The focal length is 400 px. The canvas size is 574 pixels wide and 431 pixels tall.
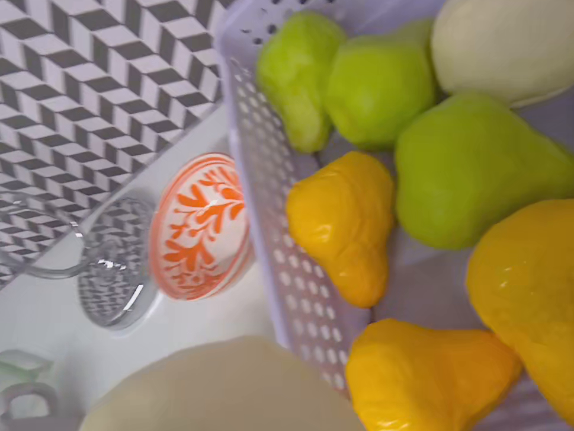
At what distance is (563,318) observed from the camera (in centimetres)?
17.3

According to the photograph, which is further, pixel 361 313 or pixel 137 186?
pixel 137 186

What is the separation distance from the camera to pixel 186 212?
13.54 inches

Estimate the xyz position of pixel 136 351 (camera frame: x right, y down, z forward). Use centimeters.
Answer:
(-14.7, 12.5, 36.0)

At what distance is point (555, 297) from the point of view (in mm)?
175

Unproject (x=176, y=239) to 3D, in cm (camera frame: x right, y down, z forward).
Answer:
(-9.7, 2.1, 34.1)

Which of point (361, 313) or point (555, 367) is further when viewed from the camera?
point (361, 313)

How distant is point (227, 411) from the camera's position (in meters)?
0.07

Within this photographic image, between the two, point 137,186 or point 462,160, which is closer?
point 462,160

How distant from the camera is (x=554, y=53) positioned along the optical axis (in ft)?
0.73

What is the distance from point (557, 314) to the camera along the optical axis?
0.17 meters

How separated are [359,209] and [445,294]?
0.233 feet

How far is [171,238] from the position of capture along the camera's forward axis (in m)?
0.34

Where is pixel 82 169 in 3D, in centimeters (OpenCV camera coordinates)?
(-25.7, -5.5, 47.3)

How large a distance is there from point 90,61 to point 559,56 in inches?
13.74

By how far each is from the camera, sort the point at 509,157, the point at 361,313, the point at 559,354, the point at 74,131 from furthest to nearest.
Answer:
1. the point at 74,131
2. the point at 361,313
3. the point at 509,157
4. the point at 559,354

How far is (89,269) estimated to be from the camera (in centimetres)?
41.6

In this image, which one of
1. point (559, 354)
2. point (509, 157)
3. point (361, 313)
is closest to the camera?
point (559, 354)

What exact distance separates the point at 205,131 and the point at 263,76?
0.12 meters

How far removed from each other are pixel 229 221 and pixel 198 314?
8.2 cm

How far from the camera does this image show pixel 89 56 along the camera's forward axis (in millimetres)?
366

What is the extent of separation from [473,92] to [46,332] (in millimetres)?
491

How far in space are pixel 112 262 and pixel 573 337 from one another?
377 mm
